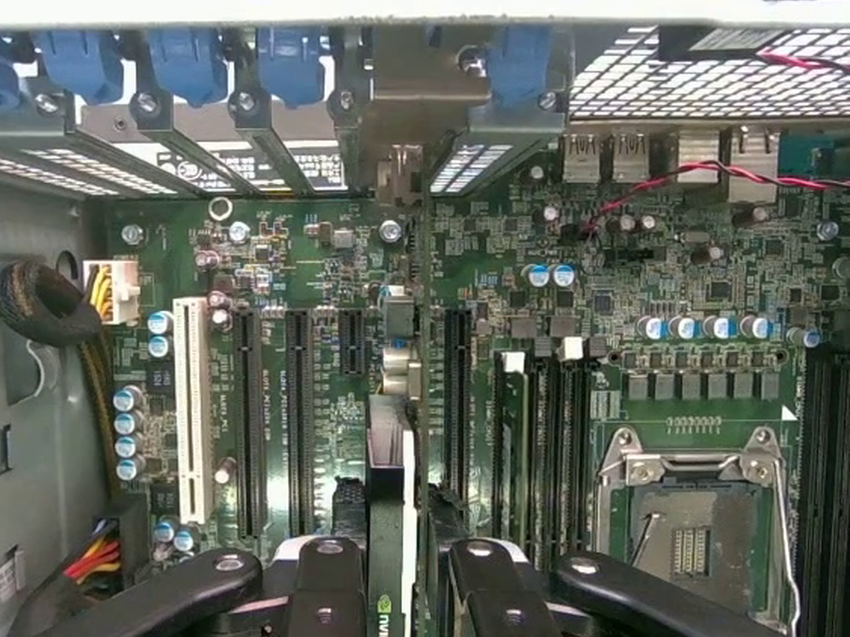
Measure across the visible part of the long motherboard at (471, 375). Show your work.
Real size ≈ 27.4 cm
Opposite edges: (116, 337), (803, 411)
Size in pixels = sqrt((803 - 116)^2 + (411 - 337)^2) = 691 px
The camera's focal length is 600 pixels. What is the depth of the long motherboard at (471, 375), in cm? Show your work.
Distance from the camera = focal length * real size / size in pixels = 600 * 27.4 / 691 = 23.8 cm
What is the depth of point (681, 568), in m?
0.24
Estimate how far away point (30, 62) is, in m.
0.12
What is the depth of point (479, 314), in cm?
23.2
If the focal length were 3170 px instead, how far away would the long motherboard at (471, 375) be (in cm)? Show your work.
Distance from the camera = focal length * real size / size in pixels = 3170 * 27.4 / 691 = 125.7 cm
